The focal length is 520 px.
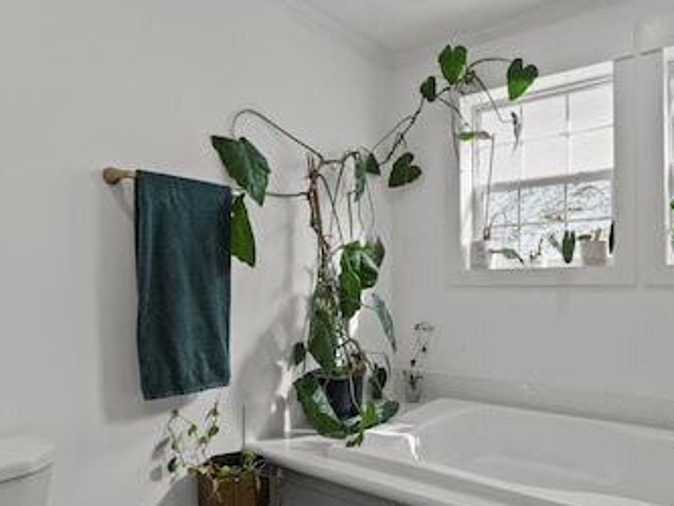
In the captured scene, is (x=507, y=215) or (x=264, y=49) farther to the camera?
(x=507, y=215)

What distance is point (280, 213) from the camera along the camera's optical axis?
2.47 m

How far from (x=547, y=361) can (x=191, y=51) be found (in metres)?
2.11

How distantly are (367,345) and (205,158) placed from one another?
4.46 feet

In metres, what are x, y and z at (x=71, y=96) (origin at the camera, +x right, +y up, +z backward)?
(-0.85, 0.51, -1.80)

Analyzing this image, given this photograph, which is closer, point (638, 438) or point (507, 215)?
point (638, 438)

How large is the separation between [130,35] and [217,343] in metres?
1.17

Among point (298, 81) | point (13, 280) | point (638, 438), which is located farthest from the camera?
point (298, 81)

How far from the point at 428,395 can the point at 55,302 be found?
1958 mm

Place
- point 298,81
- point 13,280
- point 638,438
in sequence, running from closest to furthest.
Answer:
point 13,280, point 638,438, point 298,81

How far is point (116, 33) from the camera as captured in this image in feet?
6.28

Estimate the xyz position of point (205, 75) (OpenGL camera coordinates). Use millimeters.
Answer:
(-521, 714, -2188)

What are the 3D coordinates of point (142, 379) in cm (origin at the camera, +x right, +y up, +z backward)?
(-67, -44, -187)

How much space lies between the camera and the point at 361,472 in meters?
1.90

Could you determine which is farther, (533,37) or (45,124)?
(533,37)

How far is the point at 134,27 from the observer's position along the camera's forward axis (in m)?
1.97

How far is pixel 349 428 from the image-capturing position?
2.20 m

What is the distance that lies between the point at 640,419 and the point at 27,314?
2398mm

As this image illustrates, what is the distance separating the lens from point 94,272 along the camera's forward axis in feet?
5.97

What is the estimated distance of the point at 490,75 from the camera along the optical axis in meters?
2.75

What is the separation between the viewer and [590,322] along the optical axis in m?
2.34

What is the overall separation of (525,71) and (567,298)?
1.09 meters

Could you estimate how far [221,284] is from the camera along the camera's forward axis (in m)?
2.11
